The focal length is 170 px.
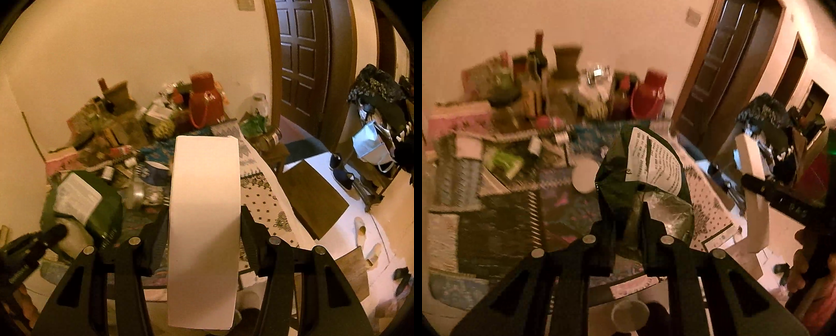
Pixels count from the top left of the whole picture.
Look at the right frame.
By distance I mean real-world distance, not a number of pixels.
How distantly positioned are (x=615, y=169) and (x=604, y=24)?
0.663 metres

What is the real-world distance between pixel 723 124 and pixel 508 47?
1777mm

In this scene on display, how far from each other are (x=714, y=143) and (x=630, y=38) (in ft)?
4.705

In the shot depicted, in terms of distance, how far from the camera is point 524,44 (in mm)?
394

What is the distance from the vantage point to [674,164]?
14.2 cm

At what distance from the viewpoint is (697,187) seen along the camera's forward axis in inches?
16.22

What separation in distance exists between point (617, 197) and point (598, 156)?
1.091ft

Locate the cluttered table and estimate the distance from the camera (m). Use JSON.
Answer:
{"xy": [562, 207], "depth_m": 0.316}

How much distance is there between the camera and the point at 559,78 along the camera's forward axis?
1.147 feet

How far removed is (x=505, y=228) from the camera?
23.0cm

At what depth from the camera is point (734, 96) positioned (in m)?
1.265

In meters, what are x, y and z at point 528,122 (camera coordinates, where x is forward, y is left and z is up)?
(0.375, 0.266, 0.118)

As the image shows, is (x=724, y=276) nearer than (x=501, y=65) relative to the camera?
Yes

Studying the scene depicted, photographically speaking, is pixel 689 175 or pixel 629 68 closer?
pixel 689 175

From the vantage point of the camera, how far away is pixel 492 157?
29.6 cm

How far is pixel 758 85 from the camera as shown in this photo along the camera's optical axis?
1.035 meters

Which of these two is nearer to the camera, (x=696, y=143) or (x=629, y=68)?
(x=629, y=68)

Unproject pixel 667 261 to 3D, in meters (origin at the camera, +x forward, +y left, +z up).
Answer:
(0.068, -0.018, -0.043)
